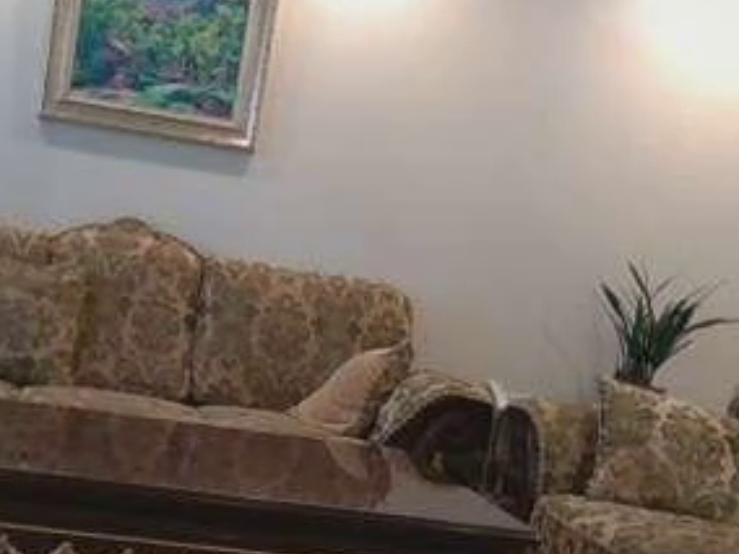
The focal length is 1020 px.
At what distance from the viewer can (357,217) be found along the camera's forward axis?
3.954 meters

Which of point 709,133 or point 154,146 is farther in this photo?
point 709,133

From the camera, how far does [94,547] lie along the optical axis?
66.88 inches

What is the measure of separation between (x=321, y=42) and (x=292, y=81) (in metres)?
0.178

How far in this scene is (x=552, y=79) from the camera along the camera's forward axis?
13.562 ft

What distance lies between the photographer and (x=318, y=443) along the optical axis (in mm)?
2580

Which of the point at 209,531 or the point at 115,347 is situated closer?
the point at 209,531

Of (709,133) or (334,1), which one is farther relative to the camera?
(709,133)

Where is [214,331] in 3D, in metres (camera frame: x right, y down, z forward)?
(-0.537, 0.189, 3.500)

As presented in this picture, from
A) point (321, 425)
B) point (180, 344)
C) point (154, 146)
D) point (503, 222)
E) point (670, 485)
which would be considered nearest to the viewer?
point (670, 485)

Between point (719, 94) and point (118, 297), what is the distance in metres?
2.491

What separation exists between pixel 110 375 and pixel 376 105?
1.438 metres

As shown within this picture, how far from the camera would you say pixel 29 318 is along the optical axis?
319.8cm

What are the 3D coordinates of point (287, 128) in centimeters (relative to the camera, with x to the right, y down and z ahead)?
(-31.4, -54.5, 388.1)

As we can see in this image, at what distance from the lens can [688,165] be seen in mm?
4282

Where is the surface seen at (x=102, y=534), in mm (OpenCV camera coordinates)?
(-463, 447, 1700)

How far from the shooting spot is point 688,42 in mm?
4272

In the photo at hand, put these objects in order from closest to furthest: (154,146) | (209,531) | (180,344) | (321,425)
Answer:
1. (209,531)
2. (321,425)
3. (180,344)
4. (154,146)

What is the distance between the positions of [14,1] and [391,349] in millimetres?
1835

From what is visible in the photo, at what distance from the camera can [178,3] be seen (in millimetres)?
3762

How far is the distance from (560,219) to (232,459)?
2.348 m

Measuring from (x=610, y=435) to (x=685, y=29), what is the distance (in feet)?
6.921

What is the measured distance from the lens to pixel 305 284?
3.610 m
